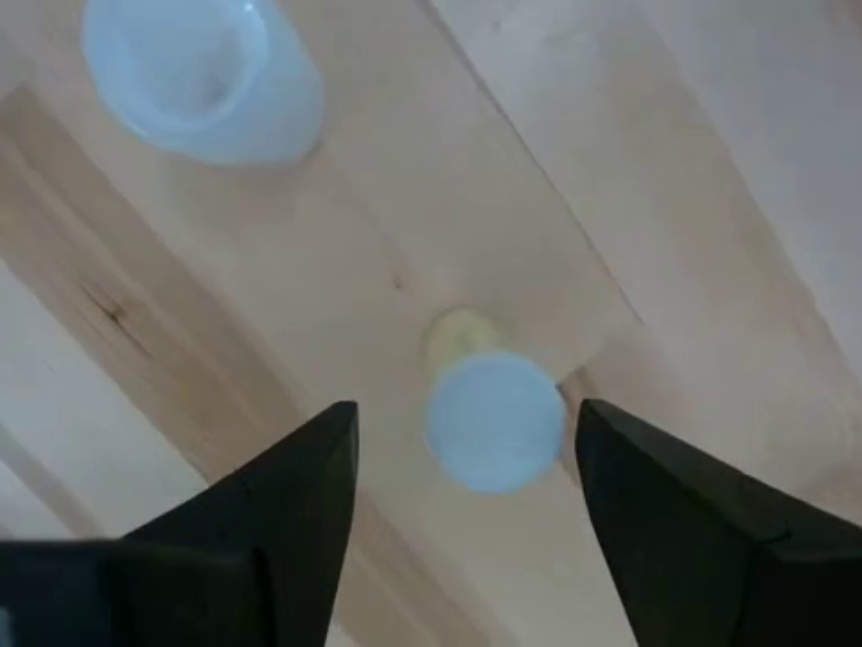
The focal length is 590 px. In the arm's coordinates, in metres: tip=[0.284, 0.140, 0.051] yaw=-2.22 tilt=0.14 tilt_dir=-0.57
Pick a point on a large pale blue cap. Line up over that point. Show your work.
Large pale blue cap: pixel (494, 416)
Going straight down, the gripper lands at: (469, 425)
Offset right in the picture: about 0.005 m
Offset up in the picture: about 0.002 m
Picture right, in the arm's axes = (cos(yaw), sin(yaw)) = (cos(-2.22), sin(-2.22)) = (-0.605, -0.797)
Picture up, in the arm's axes = (-sin(yaw), cos(yaw)) = (0.797, -0.605)
Move = offset right * picture right + offset up * picture up = 0.005 * (-0.605, -0.797) + 0.002 * (0.797, -0.605) = (-0.001, -0.005) m
Goal = tip + move = (0.284, 0.140) + (-0.001, -0.005) = (0.283, 0.135) m
Distance to move = sqrt((-0.001)^2 + (-0.005)^2) = 0.005 m
Lined up already (within 0.02 m)? 0.005 < 0.02, so yes
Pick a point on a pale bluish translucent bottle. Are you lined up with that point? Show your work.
Pale bluish translucent bottle: pixel (207, 79)
Going straight down, the gripper lands at: (469, 425)
Offset right in the picture: about -0.046 m
Offset up in the picture: about 0.063 m
Picture right, in the arm's axes = (cos(yaw), sin(yaw)) = (cos(-2.22), sin(-2.22)) = (-0.605, -0.797)
Picture up, in the arm's axes = (-sin(yaw), cos(yaw)) = (0.797, -0.605)
Move = offset right * picture right + offset up * picture up = -0.046 * (-0.605, -0.797) + 0.063 * (0.797, -0.605) = (0.078, -0.001) m
Goal = tip + move = (0.284, 0.140) + (0.078, -0.001) = (0.362, 0.139) m
Distance to move = sqrt(0.078^2 + (-0.001)^2) = 0.078 m
Lined up (within 0.02 m)? 0.078 >= 0.02, so no
